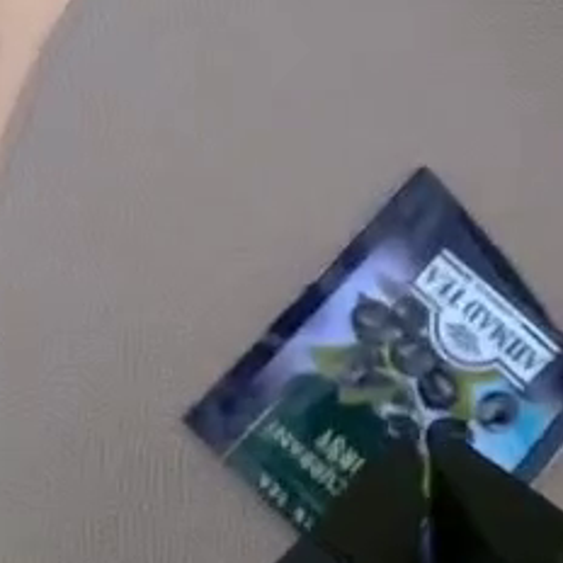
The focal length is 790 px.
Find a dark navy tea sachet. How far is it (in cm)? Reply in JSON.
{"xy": [416, 353], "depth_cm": 16.3}
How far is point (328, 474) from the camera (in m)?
0.158
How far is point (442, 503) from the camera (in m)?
0.089
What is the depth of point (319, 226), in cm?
17.0
